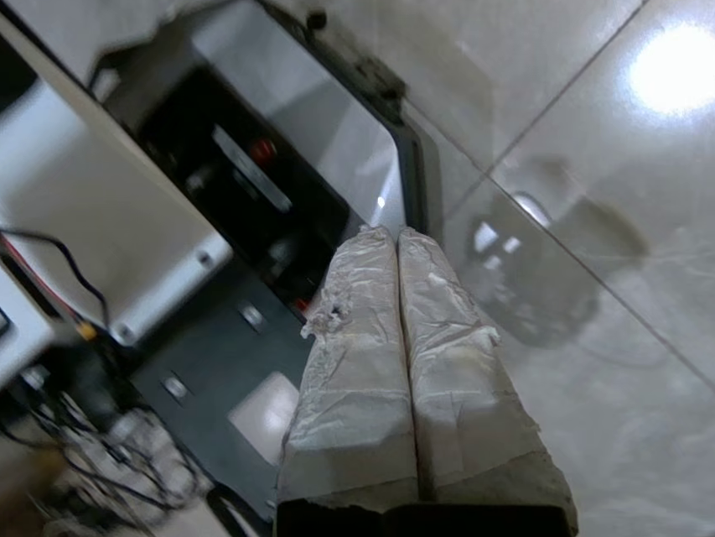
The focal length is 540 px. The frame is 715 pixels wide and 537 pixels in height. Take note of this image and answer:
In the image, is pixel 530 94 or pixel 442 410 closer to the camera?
pixel 442 410

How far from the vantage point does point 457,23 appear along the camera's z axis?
734mm

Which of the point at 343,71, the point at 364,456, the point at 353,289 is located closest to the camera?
the point at 364,456

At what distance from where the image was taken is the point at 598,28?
2.190ft

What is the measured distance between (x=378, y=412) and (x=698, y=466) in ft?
2.801

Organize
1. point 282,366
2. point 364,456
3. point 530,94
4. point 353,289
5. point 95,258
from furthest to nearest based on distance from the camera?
point 530,94 → point 282,366 → point 95,258 → point 353,289 → point 364,456

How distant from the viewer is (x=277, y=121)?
60.5cm

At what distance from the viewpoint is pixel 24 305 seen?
44.7 centimetres

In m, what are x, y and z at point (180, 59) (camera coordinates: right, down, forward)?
(-0.209, -0.247, 0.639)

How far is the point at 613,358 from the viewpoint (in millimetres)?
758

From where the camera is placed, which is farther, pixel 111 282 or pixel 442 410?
pixel 111 282

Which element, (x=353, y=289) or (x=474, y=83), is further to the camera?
(x=474, y=83)

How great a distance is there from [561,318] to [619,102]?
0.295 meters

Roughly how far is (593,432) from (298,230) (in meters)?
0.530

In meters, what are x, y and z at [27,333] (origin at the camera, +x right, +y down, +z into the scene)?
(-0.277, 0.054, 0.445)

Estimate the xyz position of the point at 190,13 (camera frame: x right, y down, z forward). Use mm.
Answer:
(-194, -295, 628)

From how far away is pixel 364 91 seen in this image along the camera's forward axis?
1.880ft

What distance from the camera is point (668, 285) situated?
704 millimetres

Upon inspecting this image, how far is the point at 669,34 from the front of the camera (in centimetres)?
64.0

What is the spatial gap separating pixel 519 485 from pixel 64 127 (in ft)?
0.907

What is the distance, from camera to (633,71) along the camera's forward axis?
26.12 inches

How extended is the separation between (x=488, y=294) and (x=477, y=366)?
2.471 feet

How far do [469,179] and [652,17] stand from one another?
28.6 centimetres
